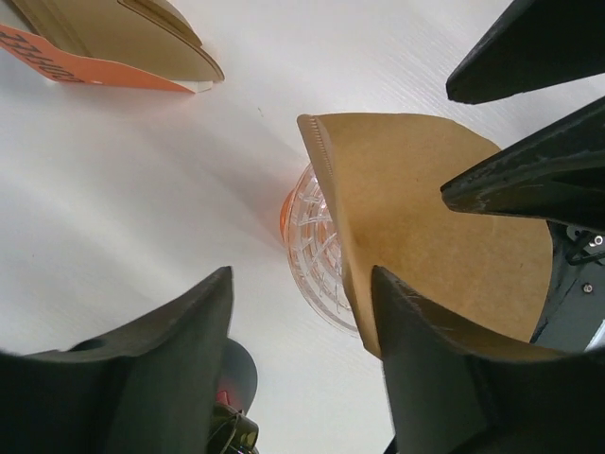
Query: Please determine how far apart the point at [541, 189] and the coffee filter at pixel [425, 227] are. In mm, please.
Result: 69 millimeters.
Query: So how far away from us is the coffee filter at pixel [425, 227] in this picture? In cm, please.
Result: 16.5 centimeters.
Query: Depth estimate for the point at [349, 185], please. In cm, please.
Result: 15.4 centimeters.
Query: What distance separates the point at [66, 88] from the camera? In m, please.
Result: 0.345 meters.
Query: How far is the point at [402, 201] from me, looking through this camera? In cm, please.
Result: 16.0 centimeters.
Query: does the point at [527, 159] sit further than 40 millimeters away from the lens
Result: Yes.
